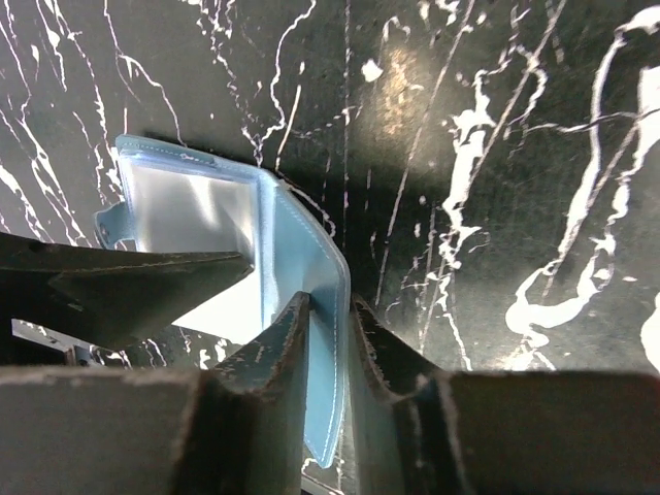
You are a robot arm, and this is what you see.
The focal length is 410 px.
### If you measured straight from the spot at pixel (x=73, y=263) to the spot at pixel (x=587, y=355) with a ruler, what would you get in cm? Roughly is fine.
19

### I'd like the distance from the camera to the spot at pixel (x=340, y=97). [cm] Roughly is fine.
14

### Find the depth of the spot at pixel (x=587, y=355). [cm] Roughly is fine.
14

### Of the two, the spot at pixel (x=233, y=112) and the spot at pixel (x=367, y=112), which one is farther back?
spot at pixel (x=233, y=112)

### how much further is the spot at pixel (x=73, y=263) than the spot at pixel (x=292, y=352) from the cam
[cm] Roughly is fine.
5

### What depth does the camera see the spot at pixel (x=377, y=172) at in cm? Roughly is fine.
15

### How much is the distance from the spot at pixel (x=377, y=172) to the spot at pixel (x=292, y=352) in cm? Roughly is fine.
8

